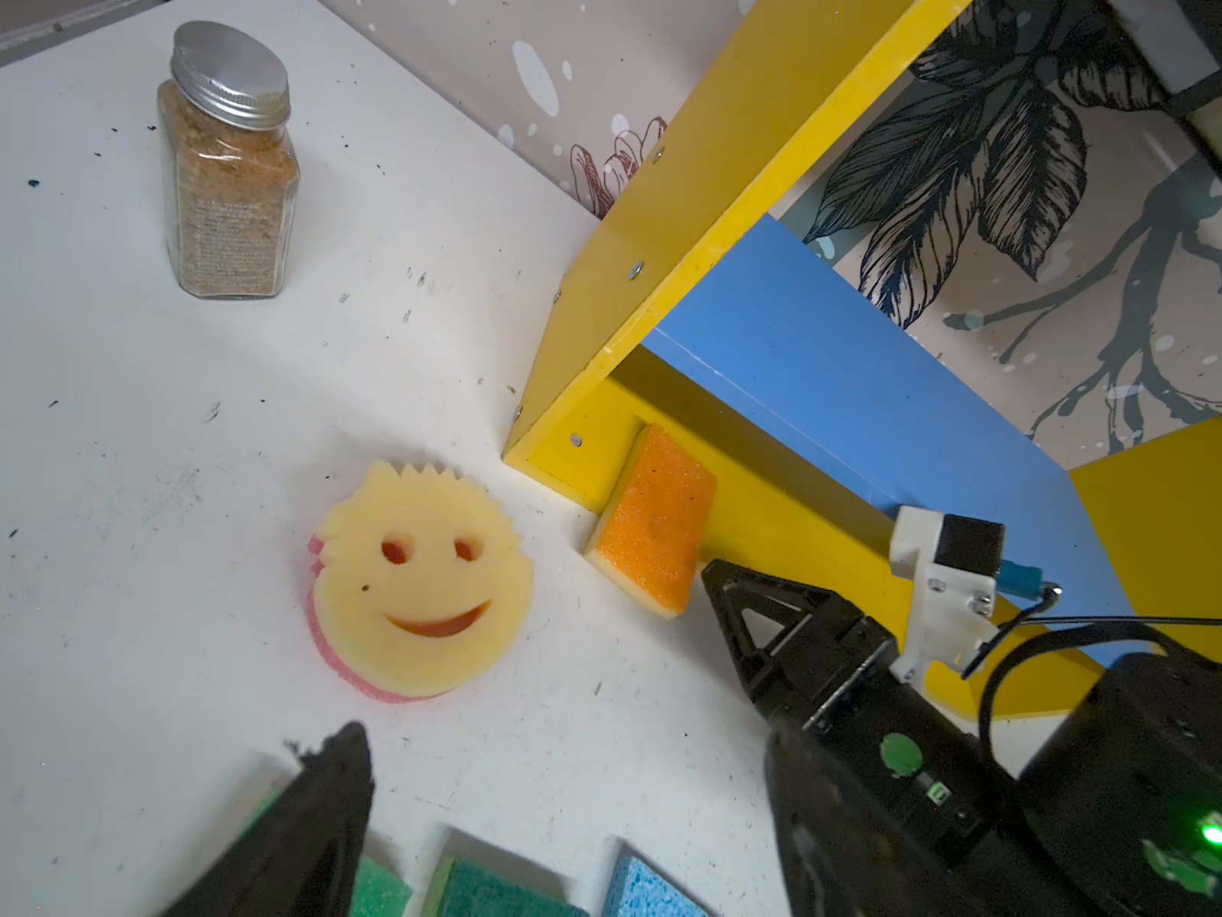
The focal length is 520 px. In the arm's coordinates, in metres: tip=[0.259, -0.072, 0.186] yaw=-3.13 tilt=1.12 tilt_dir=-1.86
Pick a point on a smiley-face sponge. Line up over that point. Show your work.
Smiley-face sponge: pixel (418, 594)
Where the gripper would land: (343, 782)
Offset right in the picture ≈ 0.011 m
Offset up in the picture ≈ 0.068 m
Picture right, in the arm's axes = (cos(yaw), sin(yaw)) = (cos(-3.13), sin(-3.13)) = (-1.000, -0.012)
Picture up, in the arm's axes = (-sin(yaw), cos(yaw)) = (0.012, -1.000)
Move = offset right · picture right + offset up · picture up = 0.011 · (-1.000, -0.012) + 0.068 · (0.012, -1.000) = (-0.010, -0.068) m
Target = tip + move = (0.259, -0.072) + (-0.010, -0.068) = (0.249, -0.140) m
Distance to move = √((-0.010)² + (-0.068)²) = 0.069 m
Lined up to begin with (within 0.02 m)? 0.069 ≥ 0.02, so no
